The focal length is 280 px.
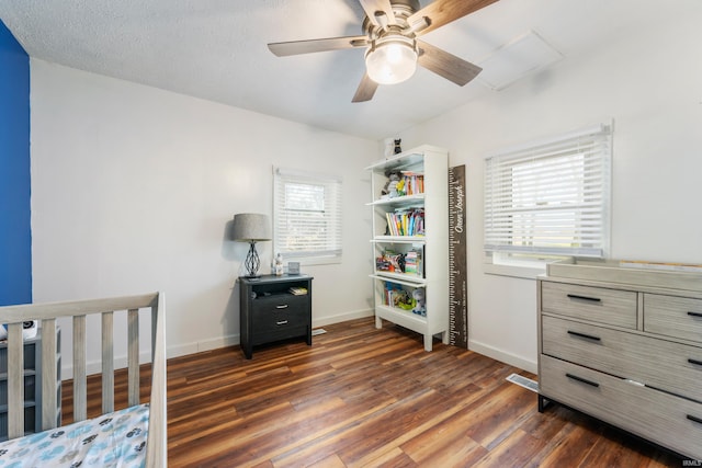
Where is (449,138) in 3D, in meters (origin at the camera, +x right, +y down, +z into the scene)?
(1.06, -1.03, 3.01)

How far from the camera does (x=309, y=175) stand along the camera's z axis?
3400 mm

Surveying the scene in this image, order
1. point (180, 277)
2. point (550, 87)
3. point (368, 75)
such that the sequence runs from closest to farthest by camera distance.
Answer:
point (368, 75) < point (550, 87) < point (180, 277)

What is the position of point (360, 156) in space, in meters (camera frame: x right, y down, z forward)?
(0.13, -1.08, 3.87)

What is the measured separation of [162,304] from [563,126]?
290 centimetres

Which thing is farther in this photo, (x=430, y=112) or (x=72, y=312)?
(x=430, y=112)

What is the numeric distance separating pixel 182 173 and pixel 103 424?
216 centimetres

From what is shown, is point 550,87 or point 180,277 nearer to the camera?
point 550,87

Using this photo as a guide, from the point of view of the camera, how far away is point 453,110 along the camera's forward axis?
116 inches

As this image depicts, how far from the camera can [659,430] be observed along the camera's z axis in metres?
1.40

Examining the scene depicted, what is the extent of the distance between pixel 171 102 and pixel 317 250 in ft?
6.97

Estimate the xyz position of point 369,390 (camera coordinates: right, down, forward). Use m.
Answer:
(0.14, 1.18, 2.09)

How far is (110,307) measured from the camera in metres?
1.36

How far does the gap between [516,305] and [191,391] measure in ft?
8.96

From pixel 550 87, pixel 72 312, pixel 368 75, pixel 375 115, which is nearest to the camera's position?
pixel 72 312

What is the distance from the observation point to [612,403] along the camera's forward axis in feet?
5.07

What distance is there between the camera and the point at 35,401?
1.27 metres

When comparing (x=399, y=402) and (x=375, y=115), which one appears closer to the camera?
(x=399, y=402)

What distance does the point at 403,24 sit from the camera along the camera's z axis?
4.69ft

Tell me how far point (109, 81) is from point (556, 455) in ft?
13.5

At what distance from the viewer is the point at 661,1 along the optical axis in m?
1.59

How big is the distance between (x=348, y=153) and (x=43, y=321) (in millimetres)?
3208

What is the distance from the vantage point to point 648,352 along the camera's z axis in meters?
1.45
